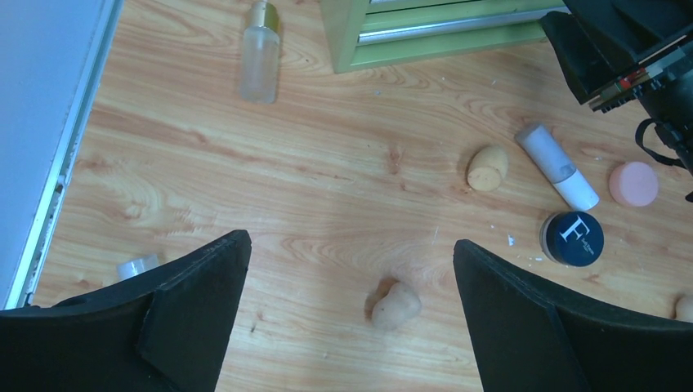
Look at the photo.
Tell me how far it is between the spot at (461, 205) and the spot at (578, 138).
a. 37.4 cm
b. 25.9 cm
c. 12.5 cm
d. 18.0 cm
d
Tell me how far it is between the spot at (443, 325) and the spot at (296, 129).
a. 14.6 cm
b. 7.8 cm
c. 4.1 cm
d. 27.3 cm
d
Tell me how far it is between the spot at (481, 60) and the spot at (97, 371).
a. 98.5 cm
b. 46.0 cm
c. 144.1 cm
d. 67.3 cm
b
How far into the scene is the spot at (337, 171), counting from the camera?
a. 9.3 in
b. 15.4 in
b
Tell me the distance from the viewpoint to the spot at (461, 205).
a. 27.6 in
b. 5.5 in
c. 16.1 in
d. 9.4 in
c
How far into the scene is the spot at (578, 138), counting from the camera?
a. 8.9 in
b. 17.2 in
b
